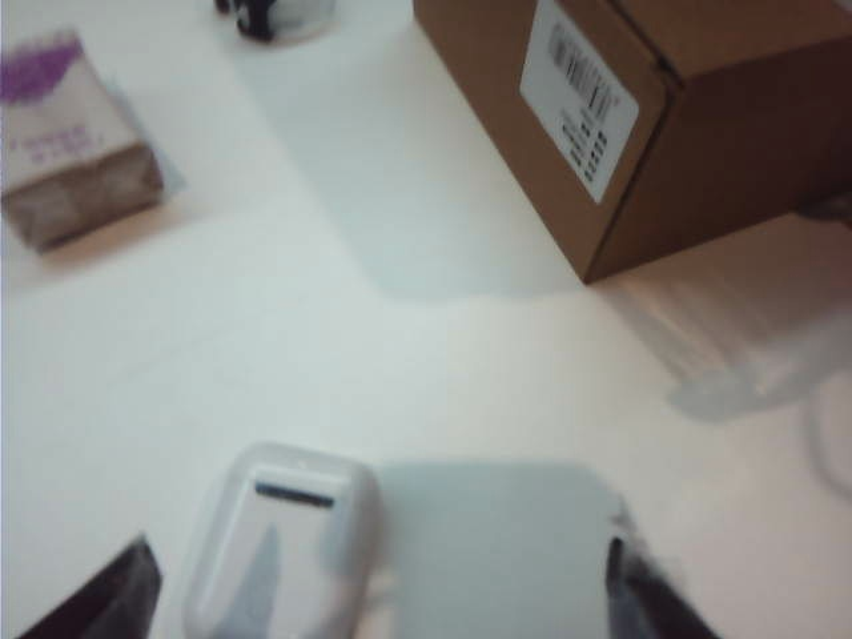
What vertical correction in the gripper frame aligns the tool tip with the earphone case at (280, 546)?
down: 4.8 cm
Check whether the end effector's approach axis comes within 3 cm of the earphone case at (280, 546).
no
